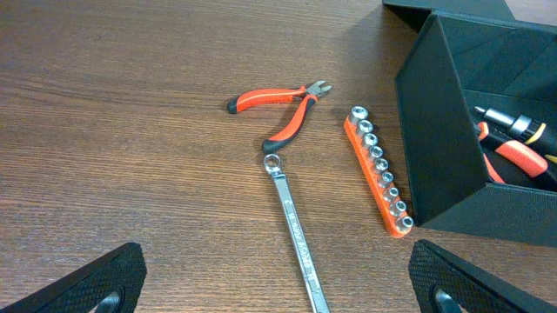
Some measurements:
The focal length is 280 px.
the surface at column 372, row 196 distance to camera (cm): 24.4
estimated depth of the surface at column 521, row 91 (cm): 31.7
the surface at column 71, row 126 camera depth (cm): 25.3
